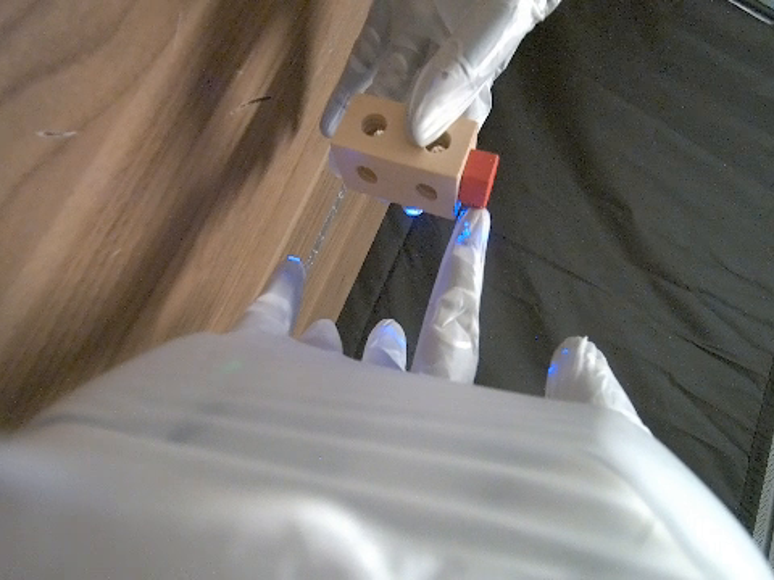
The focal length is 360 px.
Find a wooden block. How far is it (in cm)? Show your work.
Pixel: (402, 171)
Endpoints: (335, 133), (462, 170)
Span in the image = sqrt((462 - 335)**2 + (170 - 133)**2) = 132 px
Actual span ~ 5.9 cm
Depth = focal length * actual span / span in the image = 360 * 5.9 / 132 = 16.1 cm
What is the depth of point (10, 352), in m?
0.139
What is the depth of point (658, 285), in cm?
70.9
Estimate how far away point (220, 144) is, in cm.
20.2
